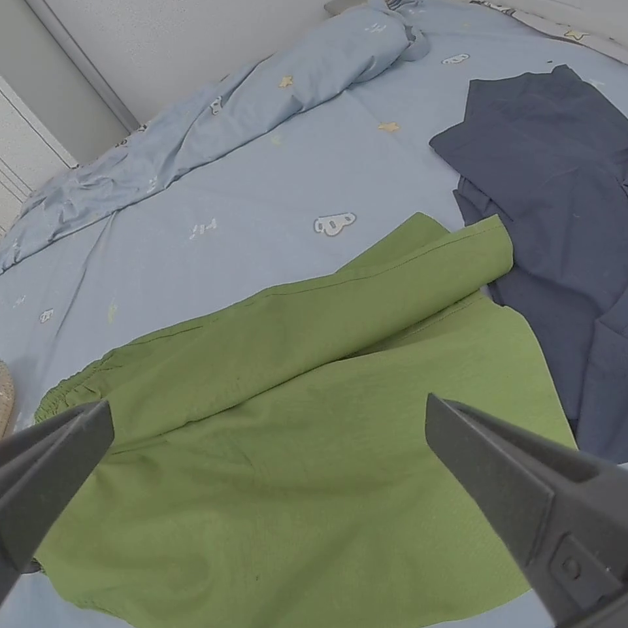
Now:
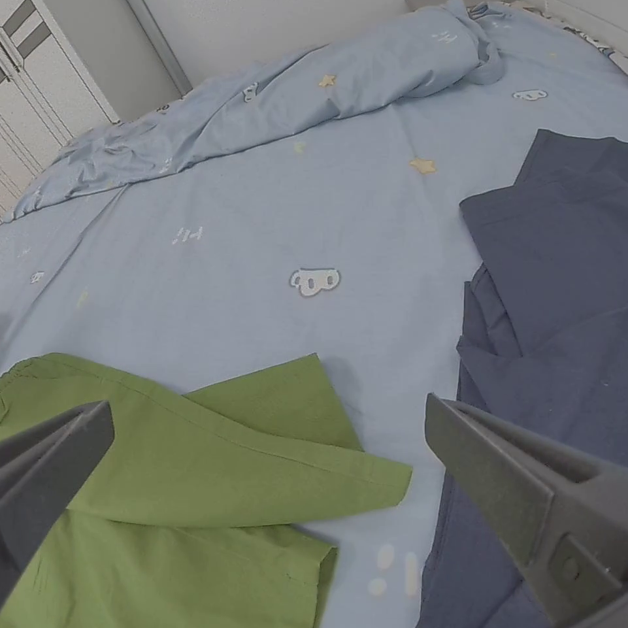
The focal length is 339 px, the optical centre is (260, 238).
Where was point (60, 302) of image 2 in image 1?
[86, 325]
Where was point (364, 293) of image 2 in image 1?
[379, 220]
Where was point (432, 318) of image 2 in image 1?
[438, 219]
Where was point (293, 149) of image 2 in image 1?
[272, 142]
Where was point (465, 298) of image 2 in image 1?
[457, 200]
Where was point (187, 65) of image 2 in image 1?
[131, 104]
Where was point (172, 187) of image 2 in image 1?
[165, 200]
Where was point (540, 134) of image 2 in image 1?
[472, 83]
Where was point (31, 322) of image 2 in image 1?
[59, 352]
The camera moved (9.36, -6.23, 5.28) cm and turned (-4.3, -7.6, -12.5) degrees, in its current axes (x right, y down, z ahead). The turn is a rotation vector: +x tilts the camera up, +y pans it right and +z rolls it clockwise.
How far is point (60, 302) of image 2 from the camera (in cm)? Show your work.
In image 1: (86, 325)
Lens distortion: too large to triangulate
Depth by eye ≈ 51.3 cm
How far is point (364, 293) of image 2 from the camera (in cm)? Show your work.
In image 1: (379, 220)
Lens distortion: small
Without the rotation = (379, 220) rotated by (4.3, 7.6, 12.5) degrees = (437, 226)
Shift in x = 437 - 364 = 73 px
Pixels from centre = 437 - 260 = 177 px
Depth = (focal length × move right - pixels from centre × move ahead) / shift = (339 × 9.36 - 177 × 5.28) / 73 = (3173.04 - 934.56) / 73 = 2238.48 / 73 = 30.7 cm
